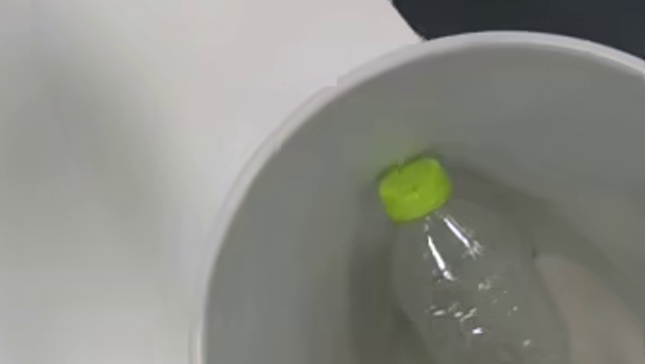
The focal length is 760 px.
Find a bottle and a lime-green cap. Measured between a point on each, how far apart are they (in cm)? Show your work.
Bottle: at (481, 305), depth ≈ 34.3 cm
Lime-green cap: at (414, 190), depth ≈ 33.2 cm
Offset across the image ≈ 6.0 cm
Depth offset = 34.3 - 33.2 = 1.1 cm
Distance = sqrt(offset across the image^2 + depth offset^2) = sqrt(6.0^2 + 1.1^2) = 6.1 cm
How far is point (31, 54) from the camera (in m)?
0.65
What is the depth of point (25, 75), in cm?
64.5
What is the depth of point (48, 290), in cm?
57.3
